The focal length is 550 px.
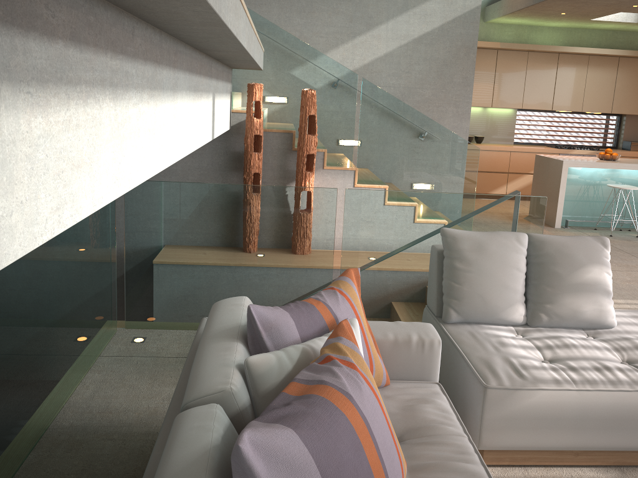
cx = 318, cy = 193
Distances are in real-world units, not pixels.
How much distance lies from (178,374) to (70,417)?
598 mm

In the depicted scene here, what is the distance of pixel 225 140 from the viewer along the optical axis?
5.42 metres

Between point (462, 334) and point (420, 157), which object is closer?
point (462, 334)

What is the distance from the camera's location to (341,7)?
663 centimetres

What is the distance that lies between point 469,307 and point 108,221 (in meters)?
2.12

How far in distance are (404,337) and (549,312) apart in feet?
3.48

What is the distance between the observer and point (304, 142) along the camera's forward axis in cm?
528

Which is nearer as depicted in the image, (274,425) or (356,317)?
(274,425)

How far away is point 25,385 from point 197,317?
1.40 metres

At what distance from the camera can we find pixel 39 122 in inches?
44.7

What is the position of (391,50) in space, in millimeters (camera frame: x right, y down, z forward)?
(891, -1746, 6756)

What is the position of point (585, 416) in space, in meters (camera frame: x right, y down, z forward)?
(1.12, 0.94, 2.32)

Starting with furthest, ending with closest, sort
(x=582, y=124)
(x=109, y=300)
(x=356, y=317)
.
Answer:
(x=582, y=124)
(x=109, y=300)
(x=356, y=317)

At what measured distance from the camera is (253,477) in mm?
1097

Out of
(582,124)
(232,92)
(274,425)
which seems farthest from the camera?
(582,124)

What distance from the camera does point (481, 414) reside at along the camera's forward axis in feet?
7.54

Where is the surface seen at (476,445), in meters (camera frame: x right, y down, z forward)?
(0.67, 1.07, 2.33)

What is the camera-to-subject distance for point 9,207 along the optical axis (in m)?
1.02

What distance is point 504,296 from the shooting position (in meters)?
2.90

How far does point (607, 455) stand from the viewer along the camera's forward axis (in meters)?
2.41

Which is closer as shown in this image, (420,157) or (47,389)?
(47,389)

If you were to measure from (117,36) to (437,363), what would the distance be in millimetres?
1744

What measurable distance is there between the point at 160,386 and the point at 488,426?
1653mm
